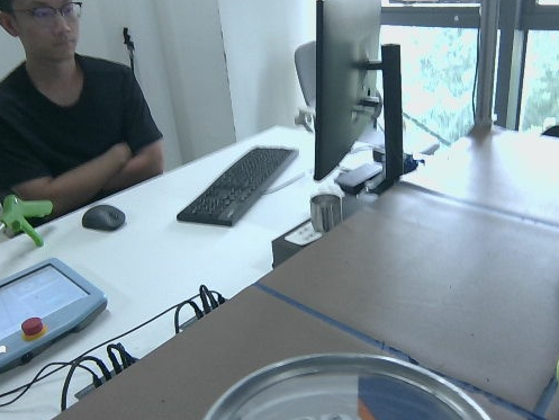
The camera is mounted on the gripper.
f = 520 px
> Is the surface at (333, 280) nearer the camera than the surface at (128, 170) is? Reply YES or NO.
YES
